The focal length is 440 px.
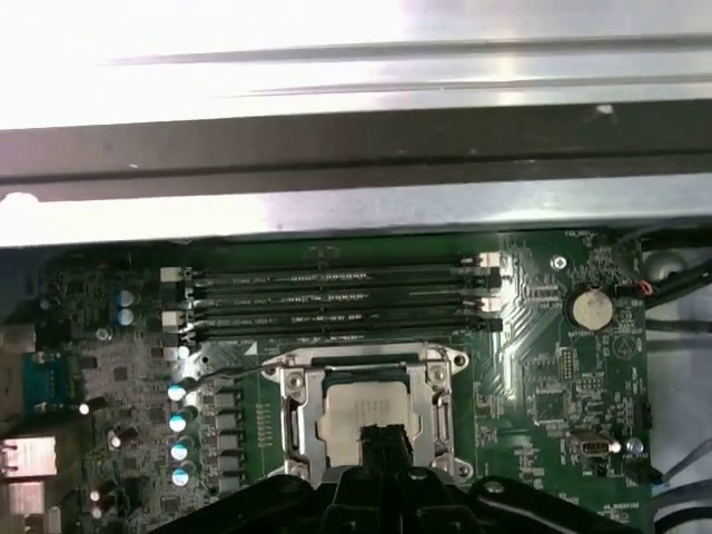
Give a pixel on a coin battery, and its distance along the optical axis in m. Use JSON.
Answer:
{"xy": [589, 308], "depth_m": 0.215}

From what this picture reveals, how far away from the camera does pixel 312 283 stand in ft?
0.714

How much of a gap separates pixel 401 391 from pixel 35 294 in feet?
0.539

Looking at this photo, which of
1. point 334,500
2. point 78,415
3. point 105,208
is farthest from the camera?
point 78,415

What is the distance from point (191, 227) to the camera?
6.9 centimetres

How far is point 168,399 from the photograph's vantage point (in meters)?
0.218

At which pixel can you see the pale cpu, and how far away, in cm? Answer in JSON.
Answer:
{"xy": [358, 406], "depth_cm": 21.1}

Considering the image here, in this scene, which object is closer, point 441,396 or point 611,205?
point 611,205

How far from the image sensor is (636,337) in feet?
0.728

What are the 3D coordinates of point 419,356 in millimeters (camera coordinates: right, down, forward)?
(32, 42, 217)

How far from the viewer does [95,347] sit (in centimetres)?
21.8

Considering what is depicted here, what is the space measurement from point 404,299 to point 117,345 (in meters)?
0.144

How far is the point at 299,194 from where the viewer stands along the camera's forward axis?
70mm

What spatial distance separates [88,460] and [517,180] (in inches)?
9.54

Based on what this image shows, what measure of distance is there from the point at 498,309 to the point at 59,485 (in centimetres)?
21.7

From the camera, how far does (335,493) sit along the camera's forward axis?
0.350ft

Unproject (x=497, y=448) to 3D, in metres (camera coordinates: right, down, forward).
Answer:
(0.072, 0.089, 0.221)

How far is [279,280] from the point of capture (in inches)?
8.56

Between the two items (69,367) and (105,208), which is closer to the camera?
(105,208)
